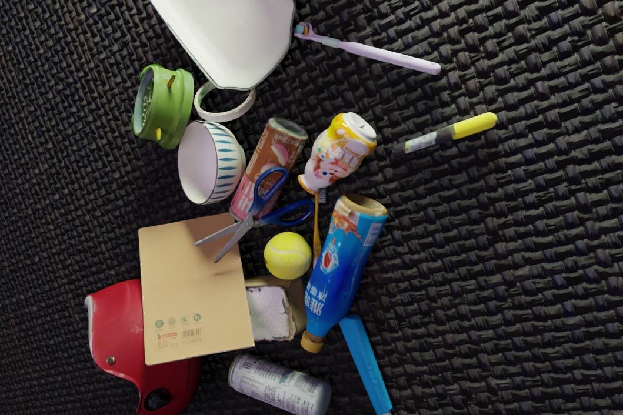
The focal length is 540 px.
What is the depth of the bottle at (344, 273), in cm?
70.0
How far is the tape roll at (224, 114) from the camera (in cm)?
74.0
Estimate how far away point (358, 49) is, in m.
0.642
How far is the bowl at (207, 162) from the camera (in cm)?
76.2
